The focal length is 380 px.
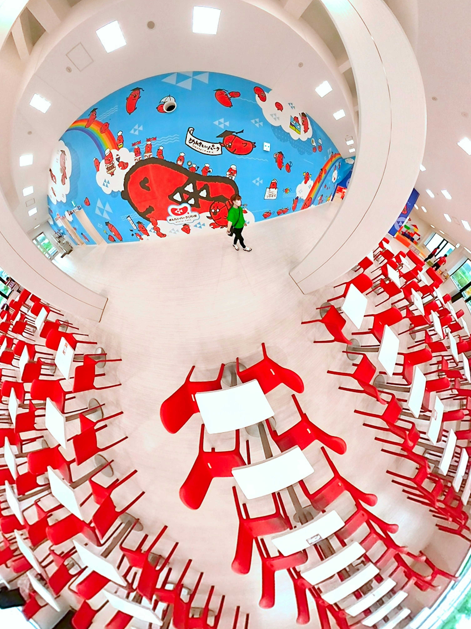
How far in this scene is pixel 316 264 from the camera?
434 centimetres

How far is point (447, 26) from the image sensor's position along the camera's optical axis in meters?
3.33

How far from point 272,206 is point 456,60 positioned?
2.50 meters

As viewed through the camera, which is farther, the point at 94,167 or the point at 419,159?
the point at 94,167

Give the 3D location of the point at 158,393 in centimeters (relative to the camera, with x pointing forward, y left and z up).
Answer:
(428, 88, -91)

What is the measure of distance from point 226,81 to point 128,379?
148 inches

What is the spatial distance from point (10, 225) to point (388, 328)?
417 cm

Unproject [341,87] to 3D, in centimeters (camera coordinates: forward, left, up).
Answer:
(422, -117, 249)

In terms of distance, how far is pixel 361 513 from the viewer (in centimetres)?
339

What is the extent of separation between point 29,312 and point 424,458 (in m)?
6.22

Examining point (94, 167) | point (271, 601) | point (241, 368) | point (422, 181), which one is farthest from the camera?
point (422, 181)

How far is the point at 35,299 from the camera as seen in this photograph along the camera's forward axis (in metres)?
6.25

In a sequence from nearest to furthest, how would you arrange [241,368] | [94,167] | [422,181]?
[241,368]
[94,167]
[422,181]

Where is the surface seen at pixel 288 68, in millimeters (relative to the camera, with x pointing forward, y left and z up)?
(4446, -615, 2838)

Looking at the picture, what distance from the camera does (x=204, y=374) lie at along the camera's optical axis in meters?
4.12

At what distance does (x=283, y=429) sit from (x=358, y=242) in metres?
2.15

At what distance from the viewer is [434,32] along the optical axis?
3.47 m

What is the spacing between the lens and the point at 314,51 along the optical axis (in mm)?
4019

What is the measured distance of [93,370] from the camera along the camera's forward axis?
156 inches

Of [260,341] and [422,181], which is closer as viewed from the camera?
[260,341]

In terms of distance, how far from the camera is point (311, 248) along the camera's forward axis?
16.3 ft

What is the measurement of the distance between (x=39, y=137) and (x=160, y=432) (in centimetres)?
428

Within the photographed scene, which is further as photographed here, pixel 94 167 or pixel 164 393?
pixel 94 167
